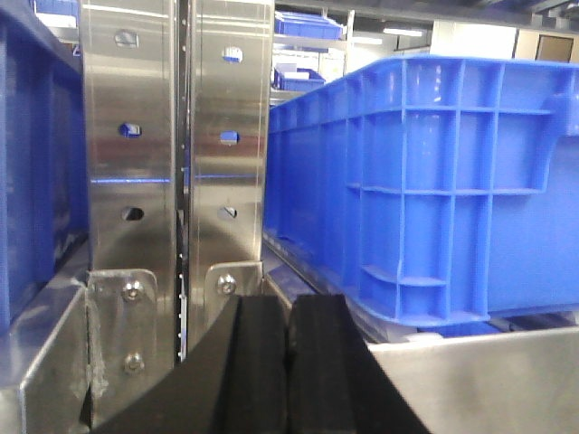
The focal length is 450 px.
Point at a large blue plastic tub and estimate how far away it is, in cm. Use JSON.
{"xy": [422, 174], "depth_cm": 27.7}
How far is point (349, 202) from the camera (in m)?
0.34
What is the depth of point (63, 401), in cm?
22.2
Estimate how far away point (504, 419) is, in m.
0.23
